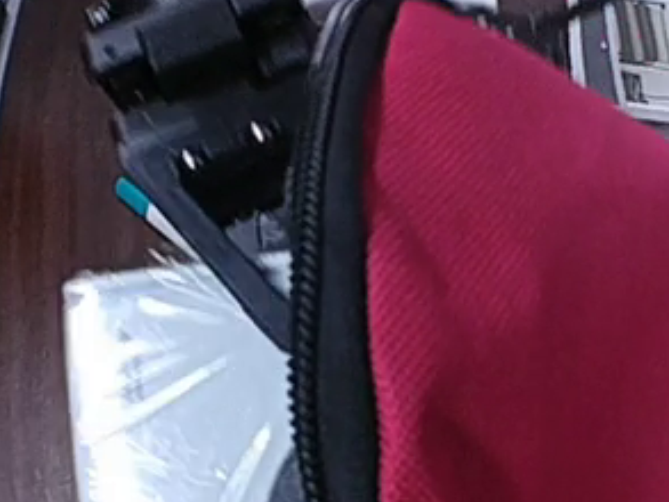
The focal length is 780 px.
### What is the depth value of pixel [103, 240]? (Unit: millimetres) A rough figure will do.
431

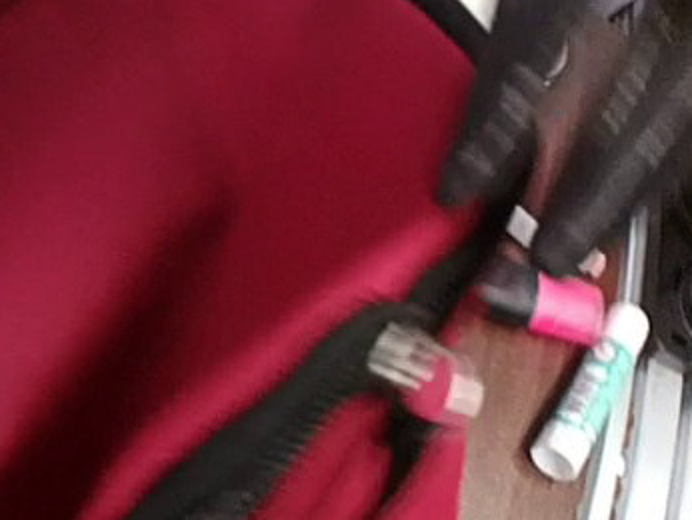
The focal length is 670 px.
### What is the depth value of pixel [359, 449]? (Unit: millimetres) A rough figure will do.
93

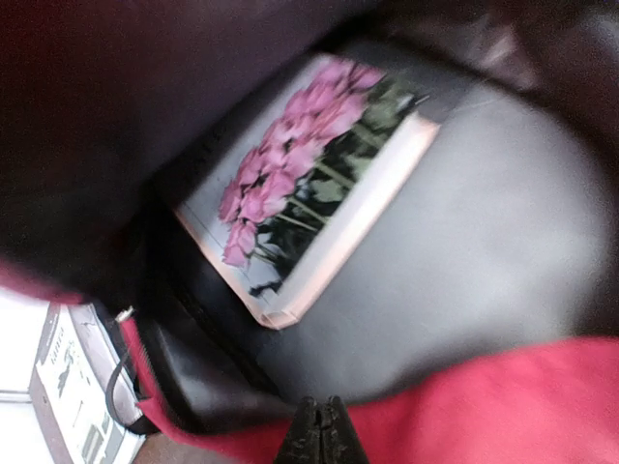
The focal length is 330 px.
### What is the depth value of pixel [507, 127]? (Unit: millimetres) A rough figure will do.
187

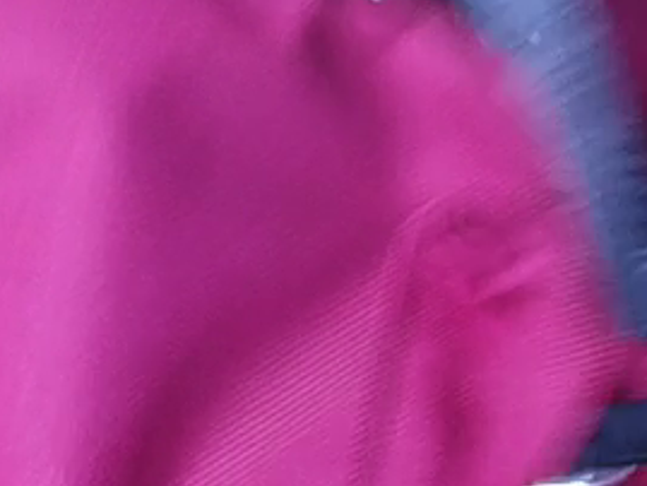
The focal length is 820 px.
### What is the depth value of pixel [212, 258]? (Unit: millimetres) A rough figure will do.
151

